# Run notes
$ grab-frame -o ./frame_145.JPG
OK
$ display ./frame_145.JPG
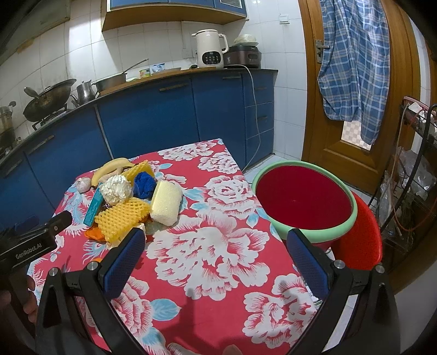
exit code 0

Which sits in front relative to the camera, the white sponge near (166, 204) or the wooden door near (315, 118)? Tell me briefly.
The white sponge.
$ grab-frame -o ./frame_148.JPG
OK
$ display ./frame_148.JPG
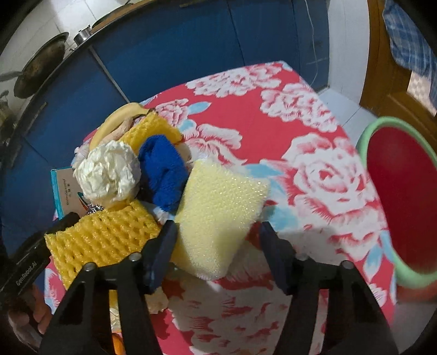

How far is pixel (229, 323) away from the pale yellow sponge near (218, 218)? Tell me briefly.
About 0.086 metres.
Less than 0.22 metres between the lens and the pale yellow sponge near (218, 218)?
Yep
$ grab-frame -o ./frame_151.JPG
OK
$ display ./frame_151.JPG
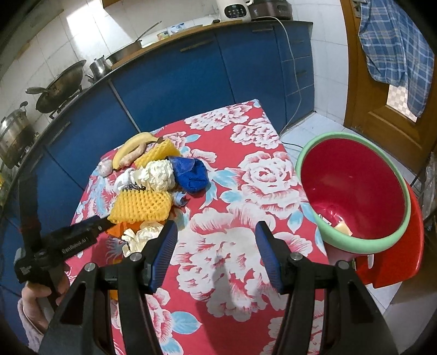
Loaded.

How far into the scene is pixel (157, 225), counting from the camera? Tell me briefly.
0.209 metres from the camera.
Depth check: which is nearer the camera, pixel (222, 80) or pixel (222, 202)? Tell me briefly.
It's pixel (222, 202).
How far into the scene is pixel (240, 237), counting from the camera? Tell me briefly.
The depth is 0.199 metres.
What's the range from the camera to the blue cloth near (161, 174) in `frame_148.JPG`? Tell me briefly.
The camera is 0.121 metres from the blue cloth near (161, 174) in `frame_148.JPG`.
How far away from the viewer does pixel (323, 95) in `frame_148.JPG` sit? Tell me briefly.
Depth: 0.916 metres.
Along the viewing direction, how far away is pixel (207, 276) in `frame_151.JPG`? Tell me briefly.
I'd say 0.178 metres.
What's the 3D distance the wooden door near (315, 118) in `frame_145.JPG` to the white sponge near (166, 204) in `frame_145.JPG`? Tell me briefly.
Close to 1.225 metres.
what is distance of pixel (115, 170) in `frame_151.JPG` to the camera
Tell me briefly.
Its depth is about 0.405 metres.
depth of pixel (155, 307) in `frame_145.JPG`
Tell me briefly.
Close to 0.154 metres.
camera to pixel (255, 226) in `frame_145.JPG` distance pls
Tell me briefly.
I'd estimate 0.249 metres.
